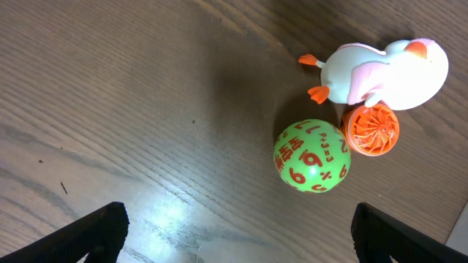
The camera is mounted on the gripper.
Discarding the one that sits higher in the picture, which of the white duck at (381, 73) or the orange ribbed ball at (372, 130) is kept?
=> the orange ribbed ball
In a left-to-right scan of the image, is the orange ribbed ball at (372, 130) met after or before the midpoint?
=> after
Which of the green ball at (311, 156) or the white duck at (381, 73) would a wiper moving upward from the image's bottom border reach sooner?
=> the green ball
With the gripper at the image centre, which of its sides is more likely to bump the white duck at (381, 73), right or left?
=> right
